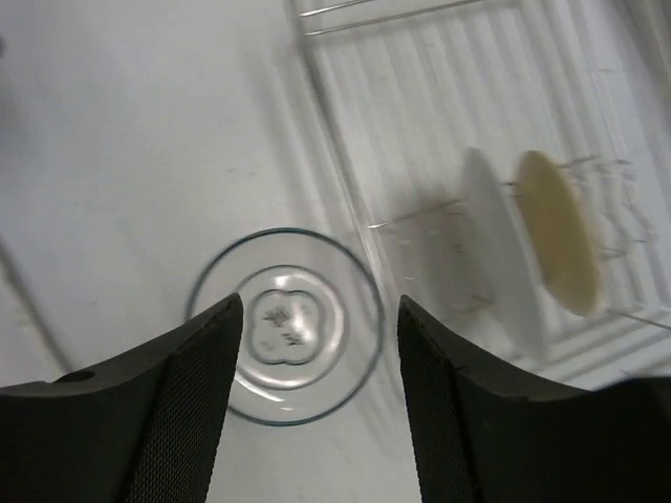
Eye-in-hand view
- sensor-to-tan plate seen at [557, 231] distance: 30.2 cm.
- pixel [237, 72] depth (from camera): 39.3 cm.
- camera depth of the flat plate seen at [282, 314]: 39.3 cm.
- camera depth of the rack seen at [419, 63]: 42.7 cm.
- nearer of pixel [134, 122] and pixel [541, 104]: Pixel [134, 122].
